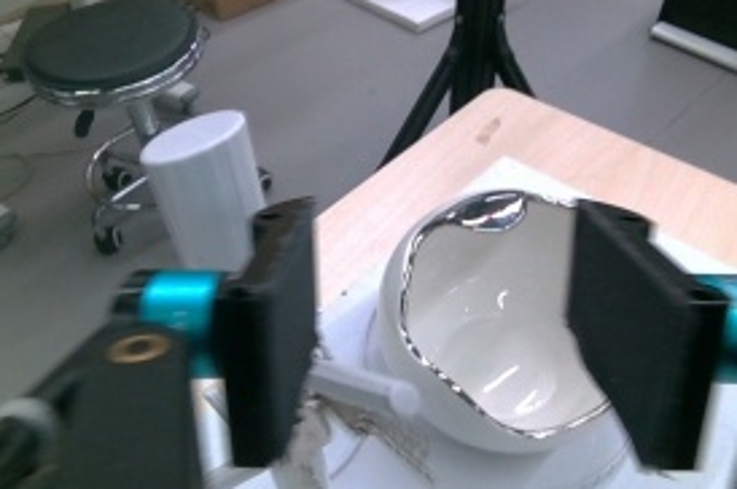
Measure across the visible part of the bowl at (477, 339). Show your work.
Real size ≈ 12.2 cm
Edge pixels: (462, 199), (510, 453)
Size in pixels = sqrt((510 - 462)^2 + (453 - 199)^2) = 258 px
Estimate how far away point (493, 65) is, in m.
1.355
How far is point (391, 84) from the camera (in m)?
1.761
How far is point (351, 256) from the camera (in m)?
0.449
